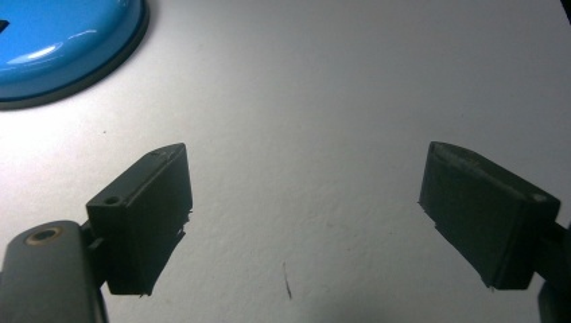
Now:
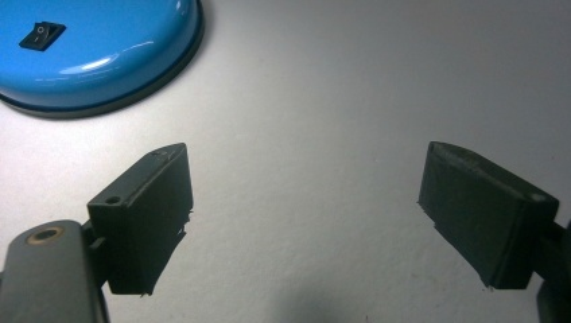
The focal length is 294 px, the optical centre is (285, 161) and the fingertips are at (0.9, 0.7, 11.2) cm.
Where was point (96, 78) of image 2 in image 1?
[41, 67]
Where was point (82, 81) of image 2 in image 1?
[28, 70]
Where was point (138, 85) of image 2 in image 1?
[84, 72]
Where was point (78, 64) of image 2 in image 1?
[24, 54]
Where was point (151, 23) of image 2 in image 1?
[92, 14]
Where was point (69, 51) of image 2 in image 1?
[14, 42]
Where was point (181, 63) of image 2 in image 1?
[125, 52]
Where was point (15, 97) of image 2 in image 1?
out of view
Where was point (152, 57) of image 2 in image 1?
[96, 45]
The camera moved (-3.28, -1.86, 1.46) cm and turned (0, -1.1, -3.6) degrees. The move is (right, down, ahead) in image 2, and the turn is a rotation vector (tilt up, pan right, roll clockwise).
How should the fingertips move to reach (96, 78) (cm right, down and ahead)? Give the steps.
Match in image 1: (41, 67)
Lens distortion: small
Corrected for the turn = (41, 67) rotated by (0, 1.1, 3.6) degrees = (57, 54)
Parallax in x = 57 − 96 = -39 px
Pixels from centre = 57 − 285 = -228 px
Depth = (focal length × move right − pixels from centre × move ahead) ÷ parallax = (294 × (-3.28) − (-228) × 1.46) ÷ (-39) = (-964.32 − (-332.88)) ÷ (-39) = -631.44 ÷ (-39) = 16.2 cm
Right of the camera = (x − centre x) × depth ÷ focal length = (96 − 285) × 16.2 ÷ 294 = -10.4 cm
Down from the camera = (y − centre y) × depth ÷ focal length = (78 − 161) × 16.2 ÷ 294 = -4.6 cm
From the fingertips = (right, down, depth) − fingertips = (-10.4, -4.6, 16.2) − (0.9, 0.7, 11.2) = (-11.3, -5.3, 5.0) cm
If I closed now, would that point be between the fingertips? no
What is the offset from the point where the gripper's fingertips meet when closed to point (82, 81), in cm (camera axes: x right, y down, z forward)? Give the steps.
Match in image 1: (28, 70)
Lens distortion: small
Corrected for the turn = (28, 70) rotated by (0, 1.1, 3.6) degrees = (44, 56)
Parallax in x = 44 − 82 = -38 px
Pixels from centre = 44 − 285 = -241 px
Depth = (focal length × move right − pixels from centre × move ahead) ÷ parallax = (294 × (-3.28) − (-241) × 1.46) ÷ (-38) = (-964.32 − (-351.86)) ÷ (-38) = -612.46 ÷ (-38) = 16.1 cm
Right of the camera = (x − centre x) × depth ÷ focal length = (82 − 285) × 16.1 ÷ 294 = -11.1 cm
Down from the camera = (y − centre y) × depth ÷ focal length = (81 − 161) × 16.1 ÷ 294 = -4.4 cm
From the fingertips = (right, down, depth) − fingertips = (-11.1, -4.4, 16.1) − (0.9, 0.7, 11.2) = (-12.0, -5.1, 4.9) cm
If I closed now, would that point be between the fingertips? no
